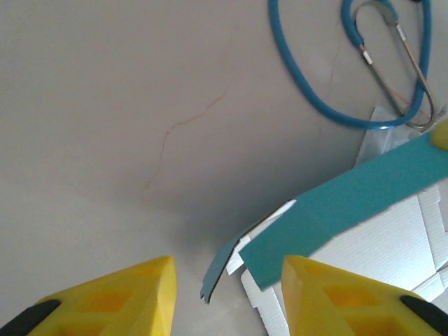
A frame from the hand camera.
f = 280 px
Looking at the image, the blue looped tube near x=338, y=117 is positioned relative to the blue stethoscope near x=389, y=14 in this vertical direction: down.
The correct sideways move for the gripper to line up with the blue stethoscope near x=389, y=14 is to the right.
The gripper backs away from the blue looped tube near x=338, y=117 by moving to the left.
